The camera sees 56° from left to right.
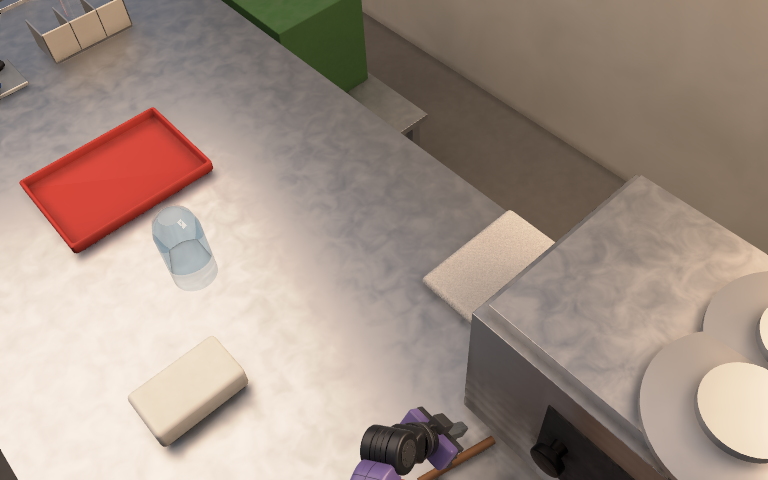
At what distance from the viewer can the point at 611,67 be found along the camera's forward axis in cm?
288.8

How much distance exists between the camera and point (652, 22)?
2.617 metres

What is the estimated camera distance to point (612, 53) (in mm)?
2843

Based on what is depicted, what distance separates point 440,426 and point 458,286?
0.594m

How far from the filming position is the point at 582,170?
3.249m

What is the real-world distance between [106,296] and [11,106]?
0.906m

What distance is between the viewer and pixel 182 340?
5.890 feet

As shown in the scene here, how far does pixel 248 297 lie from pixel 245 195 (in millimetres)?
355

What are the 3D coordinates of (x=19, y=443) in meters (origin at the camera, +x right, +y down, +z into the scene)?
(-0.837, 0.467, 1.650)

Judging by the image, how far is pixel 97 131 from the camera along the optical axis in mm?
2272

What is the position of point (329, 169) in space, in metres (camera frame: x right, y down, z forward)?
(-0.161, -0.208, 2.125)

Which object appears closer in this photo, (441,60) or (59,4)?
(59,4)

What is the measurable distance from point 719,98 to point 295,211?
63.58 inches

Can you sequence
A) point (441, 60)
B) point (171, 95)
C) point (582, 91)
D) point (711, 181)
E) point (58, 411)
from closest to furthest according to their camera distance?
point (58, 411) → point (171, 95) → point (711, 181) → point (582, 91) → point (441, 60)

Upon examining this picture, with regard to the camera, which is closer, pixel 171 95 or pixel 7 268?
pixel 7 268

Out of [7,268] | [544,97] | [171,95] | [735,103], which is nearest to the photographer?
[7,268]

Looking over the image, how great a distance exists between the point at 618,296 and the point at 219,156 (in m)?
1.319

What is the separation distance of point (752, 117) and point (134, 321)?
214.8 cm

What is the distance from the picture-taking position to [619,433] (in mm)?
1186

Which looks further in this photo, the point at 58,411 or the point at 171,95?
the point at 171,95

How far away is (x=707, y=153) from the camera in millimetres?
2765

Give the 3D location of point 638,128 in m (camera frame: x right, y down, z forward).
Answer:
(1.050, -0.460, 2.963)

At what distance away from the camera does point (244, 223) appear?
2015mm
